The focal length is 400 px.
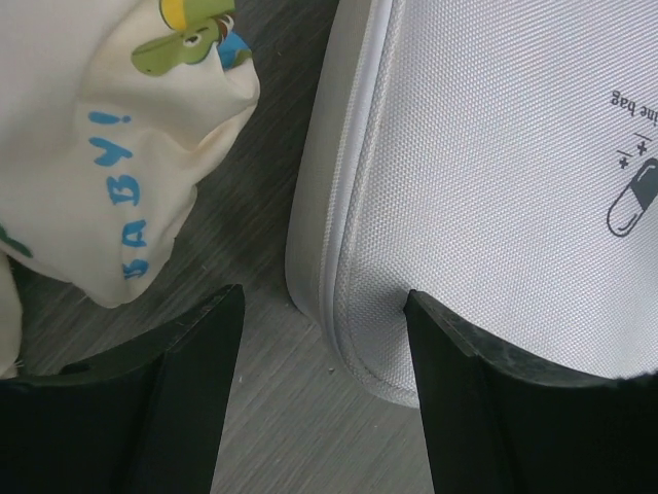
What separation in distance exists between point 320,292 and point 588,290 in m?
0.122

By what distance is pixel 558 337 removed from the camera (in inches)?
6.78

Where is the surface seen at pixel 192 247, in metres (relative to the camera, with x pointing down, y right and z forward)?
(-0.001, -0.071, 0.209)

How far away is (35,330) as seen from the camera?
187mm

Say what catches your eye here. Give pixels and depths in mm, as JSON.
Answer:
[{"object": "small pill logo", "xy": [632, 201], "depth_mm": 179}]

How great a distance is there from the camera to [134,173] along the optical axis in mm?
127

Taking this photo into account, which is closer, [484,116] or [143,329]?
[484,116]

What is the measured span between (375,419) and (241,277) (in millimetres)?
128

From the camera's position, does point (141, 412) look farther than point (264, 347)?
No

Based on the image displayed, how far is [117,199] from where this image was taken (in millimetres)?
124

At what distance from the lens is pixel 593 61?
0.544 feet

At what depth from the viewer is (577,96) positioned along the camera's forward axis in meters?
0.165

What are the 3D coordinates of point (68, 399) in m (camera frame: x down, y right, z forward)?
(0.019, -0.033, 0.050)

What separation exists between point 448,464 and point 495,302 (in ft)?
0.261

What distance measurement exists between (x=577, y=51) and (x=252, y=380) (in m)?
0.221

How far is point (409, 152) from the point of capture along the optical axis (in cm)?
14.1

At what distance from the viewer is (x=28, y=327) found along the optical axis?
7.30 inches

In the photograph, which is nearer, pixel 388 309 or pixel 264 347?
pixel 388 309
